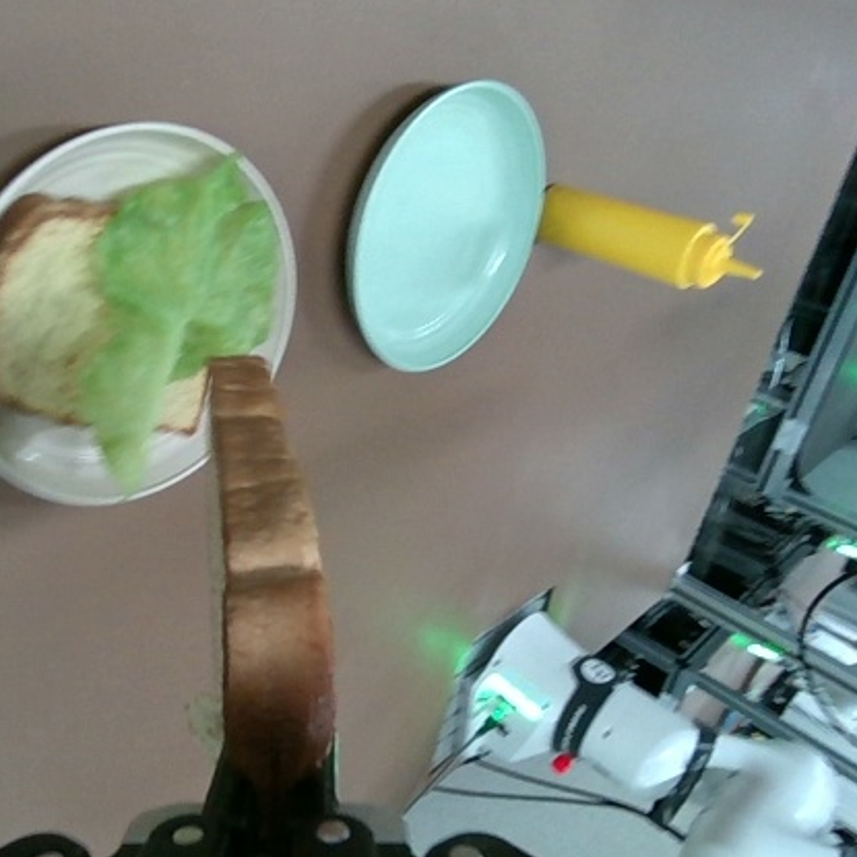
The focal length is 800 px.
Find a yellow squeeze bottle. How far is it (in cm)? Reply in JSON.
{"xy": [663, 246], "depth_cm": 59.6}
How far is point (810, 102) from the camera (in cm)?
104.6
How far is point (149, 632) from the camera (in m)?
0.559
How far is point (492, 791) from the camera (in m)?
1.198
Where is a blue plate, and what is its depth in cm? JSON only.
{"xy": [442, 230], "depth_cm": 59.3}
